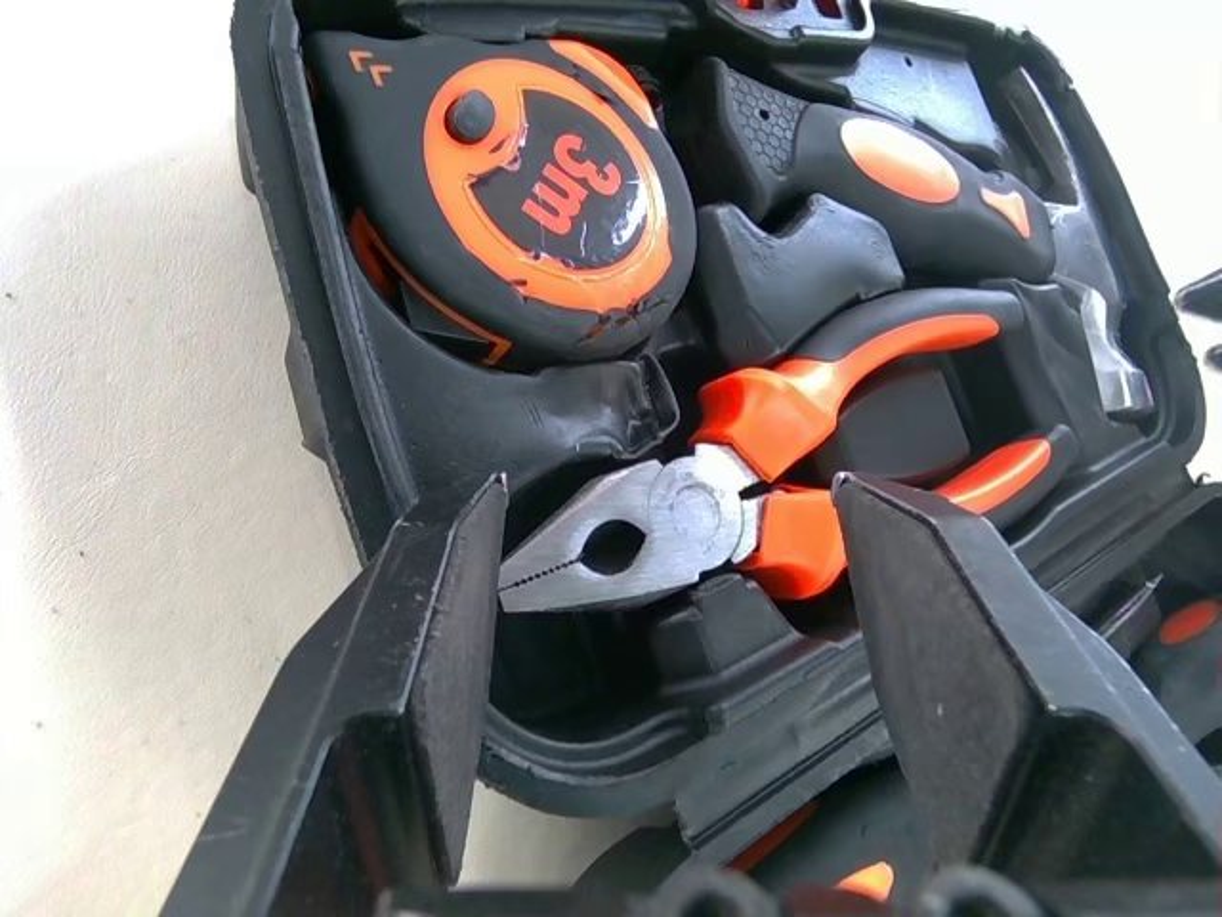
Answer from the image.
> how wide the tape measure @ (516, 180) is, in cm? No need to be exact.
Around 6 cm, I'd say.
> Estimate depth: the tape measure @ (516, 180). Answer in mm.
That's 117 mm.
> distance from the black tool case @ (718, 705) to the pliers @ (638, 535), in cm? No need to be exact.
Looks like 3 cm.
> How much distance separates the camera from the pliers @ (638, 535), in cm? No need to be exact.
Maybe 12 cm.
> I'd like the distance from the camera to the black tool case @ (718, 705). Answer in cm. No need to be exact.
Around 12 cm.
